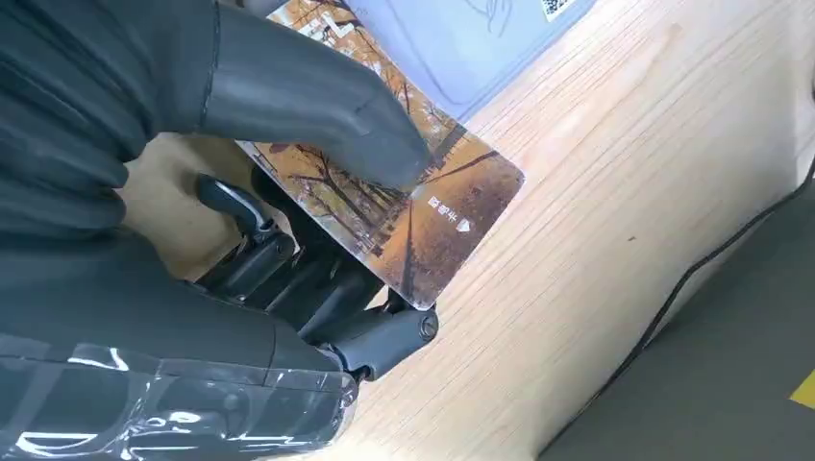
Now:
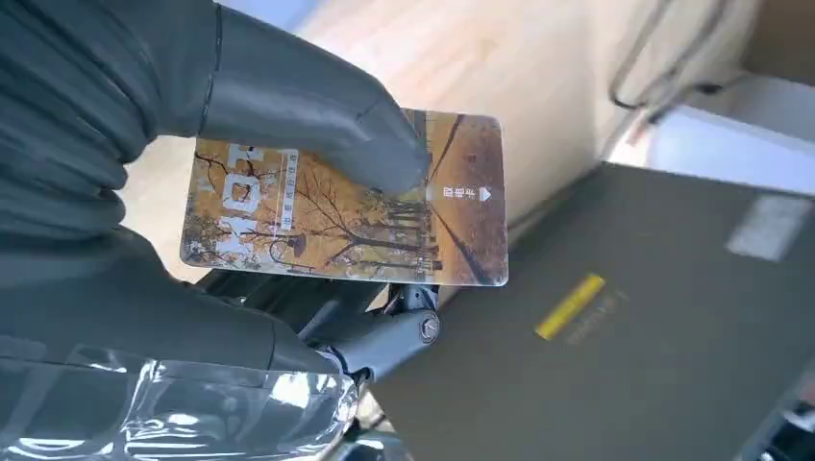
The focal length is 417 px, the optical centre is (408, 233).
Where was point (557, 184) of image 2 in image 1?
[747, 214]
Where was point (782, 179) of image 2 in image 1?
out of view
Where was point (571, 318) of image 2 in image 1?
out of view
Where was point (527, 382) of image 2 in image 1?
out of view
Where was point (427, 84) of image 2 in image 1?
[610, 80]
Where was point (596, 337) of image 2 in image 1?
out of view
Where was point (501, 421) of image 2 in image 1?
out of view
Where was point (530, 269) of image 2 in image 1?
[738, 318]
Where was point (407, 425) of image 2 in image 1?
out of view
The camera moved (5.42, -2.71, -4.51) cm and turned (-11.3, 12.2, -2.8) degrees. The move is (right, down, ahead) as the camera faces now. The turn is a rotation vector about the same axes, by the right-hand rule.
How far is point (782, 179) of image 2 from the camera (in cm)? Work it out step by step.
Match in image 1: out of view, so can't triangulate
Depth by eye: about 42.8 cm
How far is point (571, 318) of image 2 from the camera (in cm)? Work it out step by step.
Match in image 1: out of view, so can't triangulate
Depth by eye: about 33.6 cm
